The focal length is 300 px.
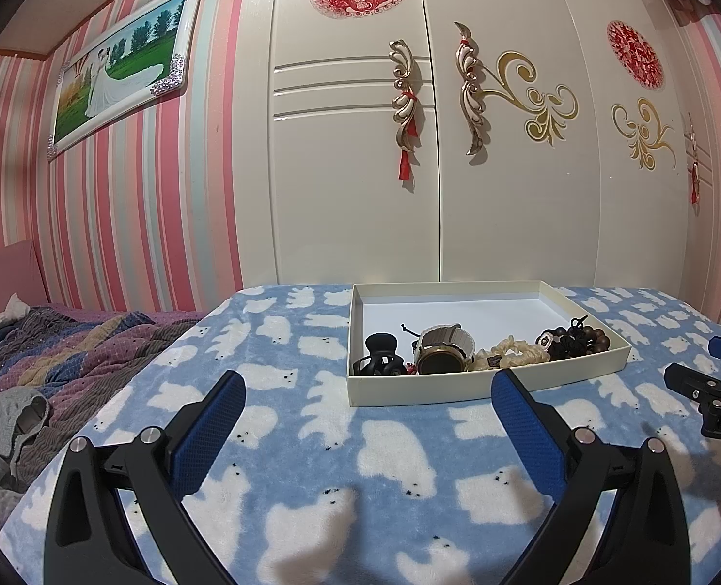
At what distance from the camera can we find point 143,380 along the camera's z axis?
262 mm

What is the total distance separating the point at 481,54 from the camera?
0.409 m

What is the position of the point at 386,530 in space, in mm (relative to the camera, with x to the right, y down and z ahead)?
(15, 139, 133)

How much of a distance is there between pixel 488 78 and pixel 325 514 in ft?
2.197

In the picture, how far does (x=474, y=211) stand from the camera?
51.1 cm

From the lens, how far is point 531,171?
0.479 m

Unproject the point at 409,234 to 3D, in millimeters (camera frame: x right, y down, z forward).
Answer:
(89, -106, 537)

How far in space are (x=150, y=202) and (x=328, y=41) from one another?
1.161 metres

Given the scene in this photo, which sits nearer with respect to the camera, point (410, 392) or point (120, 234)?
point (410, 392)

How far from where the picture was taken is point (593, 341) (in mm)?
264

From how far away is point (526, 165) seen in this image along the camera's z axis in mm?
477

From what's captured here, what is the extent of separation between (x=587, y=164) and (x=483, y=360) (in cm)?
54.0

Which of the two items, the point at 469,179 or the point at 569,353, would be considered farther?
the point at 469,179

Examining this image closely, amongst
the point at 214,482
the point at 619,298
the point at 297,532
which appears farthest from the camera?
the point at 619,298

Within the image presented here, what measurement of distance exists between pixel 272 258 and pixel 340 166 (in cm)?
21.9

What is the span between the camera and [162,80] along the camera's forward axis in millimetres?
876

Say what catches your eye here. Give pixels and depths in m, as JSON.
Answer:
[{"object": "blanket", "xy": [319, 416], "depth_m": 0.236}]

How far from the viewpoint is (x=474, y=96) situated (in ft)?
1.432
